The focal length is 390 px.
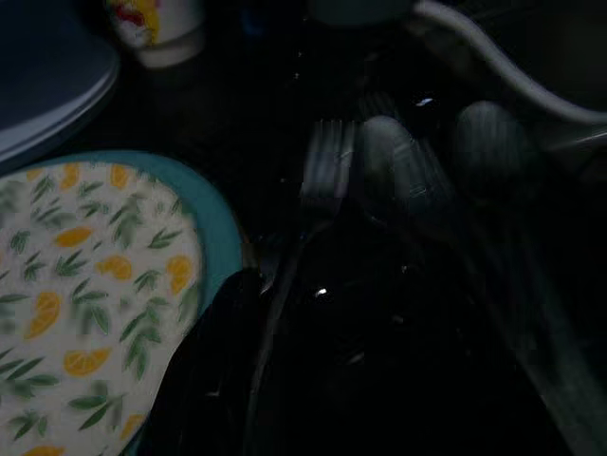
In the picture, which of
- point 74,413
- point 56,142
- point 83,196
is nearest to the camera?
point 74,413

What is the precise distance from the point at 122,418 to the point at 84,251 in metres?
0.093

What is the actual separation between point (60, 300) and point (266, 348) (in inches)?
4.99

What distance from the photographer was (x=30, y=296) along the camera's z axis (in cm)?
16.9

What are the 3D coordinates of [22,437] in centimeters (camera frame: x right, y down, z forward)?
(-8.9, 6.6, 12.1)

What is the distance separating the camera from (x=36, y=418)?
12.6 cm

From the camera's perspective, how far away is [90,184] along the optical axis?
0.211 m

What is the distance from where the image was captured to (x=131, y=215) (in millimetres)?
194

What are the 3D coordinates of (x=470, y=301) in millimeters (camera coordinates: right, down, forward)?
(33, 15, 78)

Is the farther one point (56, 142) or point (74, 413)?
point (56, 142)

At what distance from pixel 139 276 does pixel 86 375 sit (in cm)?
4.4

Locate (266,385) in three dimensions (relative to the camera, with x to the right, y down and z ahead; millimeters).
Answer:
(-9, 33, 80)

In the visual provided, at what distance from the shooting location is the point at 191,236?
179 mm

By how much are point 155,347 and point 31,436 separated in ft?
0.140

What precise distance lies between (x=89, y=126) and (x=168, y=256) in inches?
7.77

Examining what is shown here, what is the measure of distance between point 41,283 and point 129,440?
9.7 cm

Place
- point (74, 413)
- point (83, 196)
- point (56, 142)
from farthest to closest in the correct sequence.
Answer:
point (56, 142) > point (83, 196) > point (74, 413)

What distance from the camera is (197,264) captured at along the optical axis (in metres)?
0.167

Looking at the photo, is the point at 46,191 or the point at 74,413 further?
the point at 46,191

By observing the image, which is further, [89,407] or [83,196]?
[83,196]

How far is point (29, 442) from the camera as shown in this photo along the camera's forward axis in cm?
12.0

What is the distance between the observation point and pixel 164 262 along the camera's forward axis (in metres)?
0.171

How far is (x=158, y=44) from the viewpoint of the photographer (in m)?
0.342
